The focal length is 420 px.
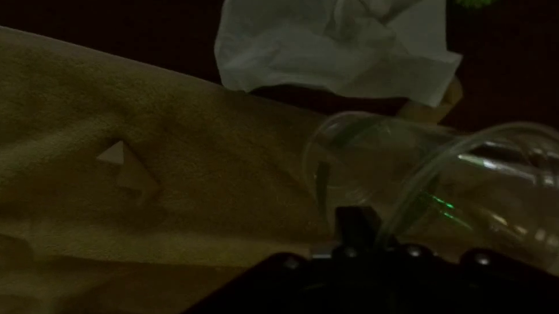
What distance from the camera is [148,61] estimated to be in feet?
1.16

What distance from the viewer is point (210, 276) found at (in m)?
0.48

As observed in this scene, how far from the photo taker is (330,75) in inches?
12.89

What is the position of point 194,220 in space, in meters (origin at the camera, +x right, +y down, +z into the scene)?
(-0.088, 0.066, 0.436)

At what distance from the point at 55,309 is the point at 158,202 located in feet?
0.83

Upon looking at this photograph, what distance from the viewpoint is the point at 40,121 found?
1.279 feet

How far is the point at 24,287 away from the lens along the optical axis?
0.52 m

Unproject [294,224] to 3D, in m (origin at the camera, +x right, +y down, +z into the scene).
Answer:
(0.015, 0.069, 0.427)

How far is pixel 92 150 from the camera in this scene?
400mm

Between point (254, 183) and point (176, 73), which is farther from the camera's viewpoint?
point (254, 183)

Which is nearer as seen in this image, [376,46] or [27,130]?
[376,46]

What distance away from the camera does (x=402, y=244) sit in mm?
130

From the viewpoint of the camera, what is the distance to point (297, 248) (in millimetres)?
434

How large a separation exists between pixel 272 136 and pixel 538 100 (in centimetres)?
22.2

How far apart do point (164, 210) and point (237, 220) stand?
0.08m

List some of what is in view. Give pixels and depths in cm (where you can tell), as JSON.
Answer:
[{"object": "tissue", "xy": [339, 43], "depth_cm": 31.2}, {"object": "cup", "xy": [441, 183]}, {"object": "towel", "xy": [57, 208], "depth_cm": 44.4}]

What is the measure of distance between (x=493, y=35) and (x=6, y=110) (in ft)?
1.36

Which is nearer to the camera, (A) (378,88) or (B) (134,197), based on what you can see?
(A) (378,88)
